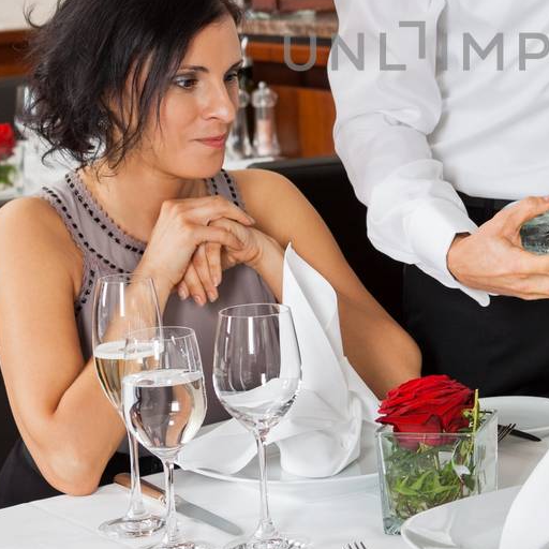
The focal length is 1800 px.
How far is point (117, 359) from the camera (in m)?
1.655
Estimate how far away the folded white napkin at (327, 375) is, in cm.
181.9
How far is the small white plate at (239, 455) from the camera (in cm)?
178.0
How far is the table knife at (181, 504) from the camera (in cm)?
170.3
